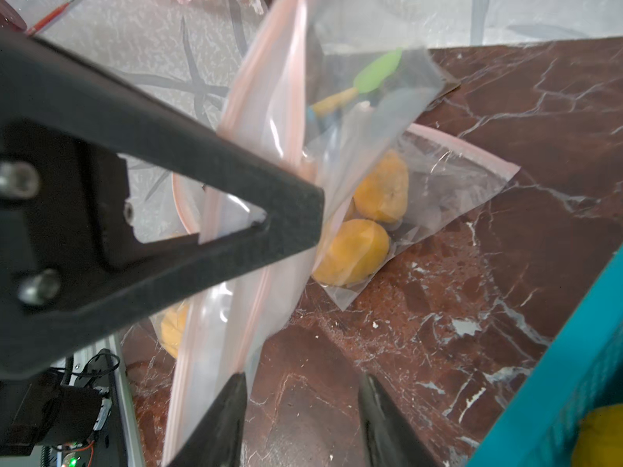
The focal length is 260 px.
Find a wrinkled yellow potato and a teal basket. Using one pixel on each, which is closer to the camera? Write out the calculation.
Wrinkled yellow potato: at (354, 258), depth ≈ 25.9 cm
Teal basket: at (590, 373), depth ≈ 11.9 cm
Compare the depths: 11.9 < 25.9
Closer to the camera: teal basket
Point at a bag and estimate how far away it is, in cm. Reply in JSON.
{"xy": [434, 177], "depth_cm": 31.7}
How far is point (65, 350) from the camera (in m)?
0.058
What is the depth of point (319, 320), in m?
0.296
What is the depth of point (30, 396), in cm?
29.9
